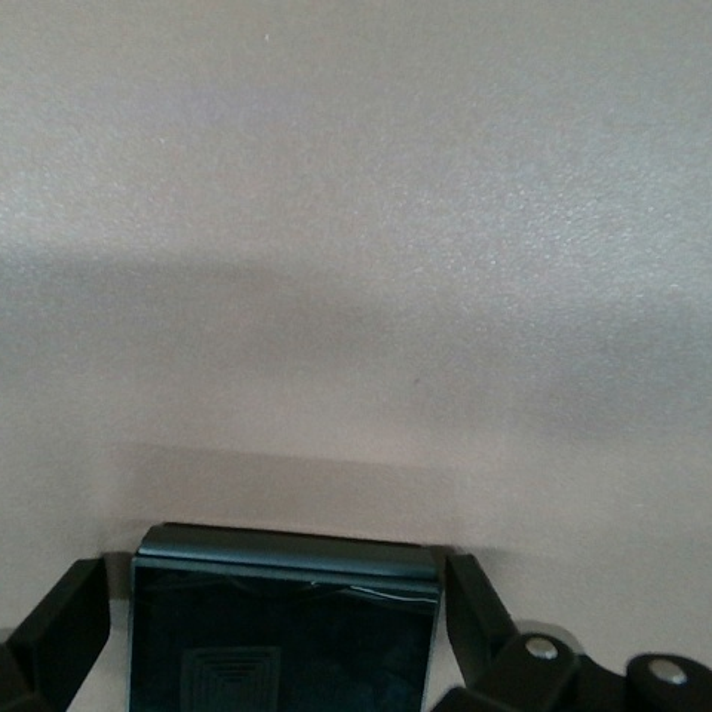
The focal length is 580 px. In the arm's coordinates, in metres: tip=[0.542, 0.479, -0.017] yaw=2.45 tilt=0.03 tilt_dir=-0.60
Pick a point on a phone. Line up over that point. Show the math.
Phone: at (282, 631)
Where the gripper would land: (277, 567)
Gap right in the picture ≈ 0.004 m
Gap up in the picture ≈ 0.001 m
Picture right, in the arm's axes = (cos(yaw), sin(yaw)) = (cos(2.45), sin(2.45)) = (-0.770, 0.638)
Picture up, in the arm's axes = (-sin(yaw), cos(yaw)) = (-0.638, -0.770)
Move = gap right * picture right + gap up * picture up = 0.004 * (-0.770, 0.638) + 0.001 * (-0.638, -0.770) = (-0.004, 0.002) m
Target = tip + move = (0.542, 0.479) + (-0.004, 0.002) = (0.538, 0.481) m
Length of the move = sqrt((-0.004)^2 + 0.002^2) = 0.004 m
Lined up already (within 0.02 m)? 0.004 < 0.02, so yes
